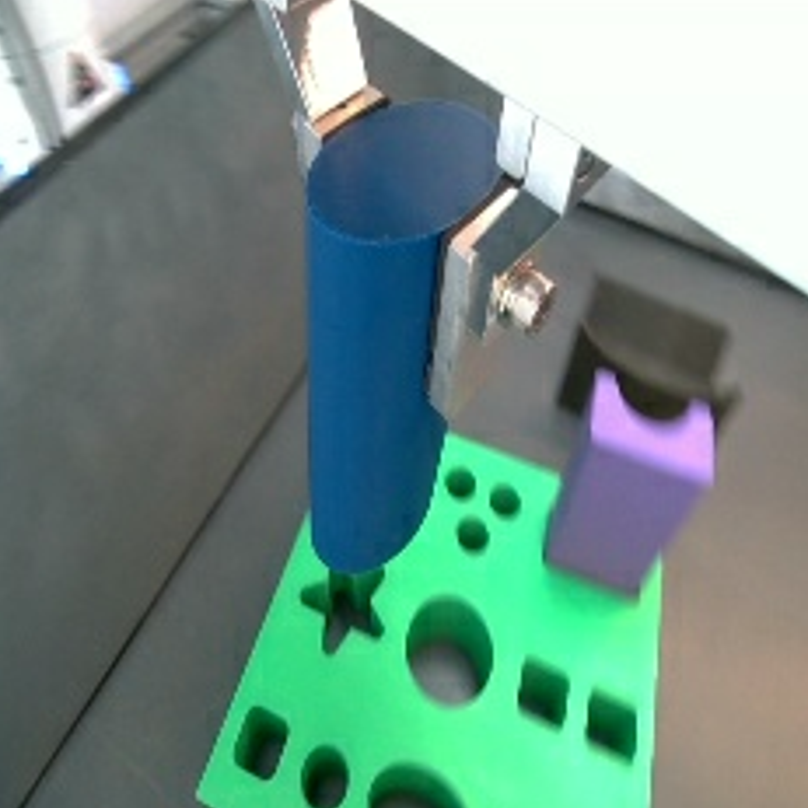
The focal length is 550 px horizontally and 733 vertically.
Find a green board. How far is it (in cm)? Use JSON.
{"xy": [533, 753], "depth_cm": 30.3}
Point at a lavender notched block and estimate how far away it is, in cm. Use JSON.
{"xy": [631, 480], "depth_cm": 28.5}
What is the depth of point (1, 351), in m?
0.348
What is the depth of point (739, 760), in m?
0.345
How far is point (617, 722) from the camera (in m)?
0.329
